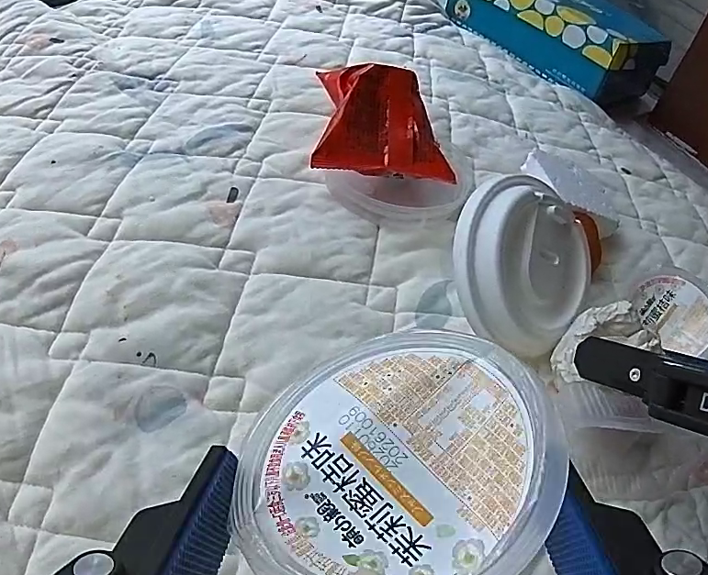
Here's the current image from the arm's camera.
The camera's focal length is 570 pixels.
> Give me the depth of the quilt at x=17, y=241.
Estimated at 0.262 m.
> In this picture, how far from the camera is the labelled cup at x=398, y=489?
0.107 m.
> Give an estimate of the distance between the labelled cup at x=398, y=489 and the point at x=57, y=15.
~0.501 m
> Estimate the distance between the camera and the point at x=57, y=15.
Depth: 0.413 m.
